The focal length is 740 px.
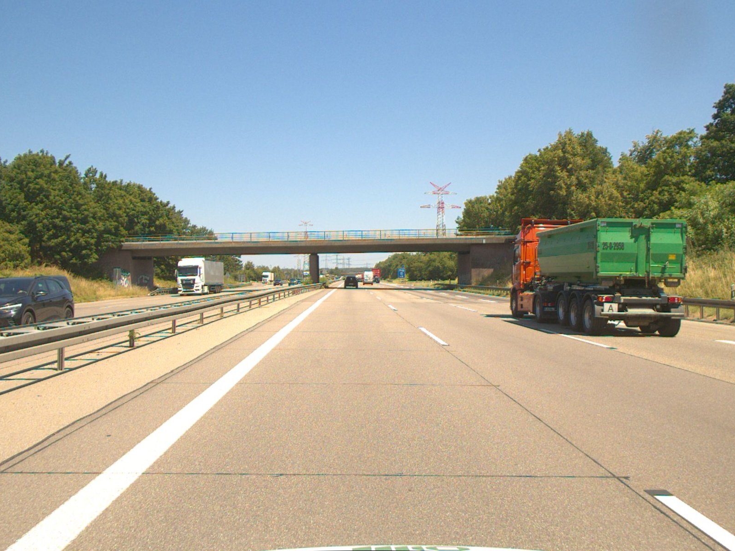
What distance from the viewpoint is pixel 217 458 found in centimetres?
632

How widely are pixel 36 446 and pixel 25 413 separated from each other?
1791 mm

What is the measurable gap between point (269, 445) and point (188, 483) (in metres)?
1.41

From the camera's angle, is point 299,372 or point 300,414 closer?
point 300,414

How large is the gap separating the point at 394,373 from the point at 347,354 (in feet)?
9.40

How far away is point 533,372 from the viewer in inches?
481

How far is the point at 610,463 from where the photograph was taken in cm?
622

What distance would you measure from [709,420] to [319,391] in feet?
15.6

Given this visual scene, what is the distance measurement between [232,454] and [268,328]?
1533 centimetres

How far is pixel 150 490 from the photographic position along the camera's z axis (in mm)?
5289

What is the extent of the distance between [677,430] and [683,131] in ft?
244

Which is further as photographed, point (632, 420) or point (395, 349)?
point (395, 349)

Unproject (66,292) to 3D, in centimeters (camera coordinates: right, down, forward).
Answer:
(-870, 46, 2152)

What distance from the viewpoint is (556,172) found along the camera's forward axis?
75650 mm

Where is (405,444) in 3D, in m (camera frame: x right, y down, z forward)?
(0.35, 1.48, 6.82)

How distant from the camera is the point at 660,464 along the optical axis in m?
6.18

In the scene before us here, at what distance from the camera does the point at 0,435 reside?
23.7 feet

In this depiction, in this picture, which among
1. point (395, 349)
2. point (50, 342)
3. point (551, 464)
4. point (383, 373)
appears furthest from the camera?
point (395, 349)

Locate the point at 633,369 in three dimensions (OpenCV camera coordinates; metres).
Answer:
(4.55, 1.54, 12.65)

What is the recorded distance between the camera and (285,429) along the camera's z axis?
24.4ft

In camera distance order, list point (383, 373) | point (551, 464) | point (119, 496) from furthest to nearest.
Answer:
1. point (383, 373)
2. point (551, 464)
3. point (119, 496)

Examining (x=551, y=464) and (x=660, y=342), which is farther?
(x=660, y=342)

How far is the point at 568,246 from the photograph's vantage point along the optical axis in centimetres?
2331
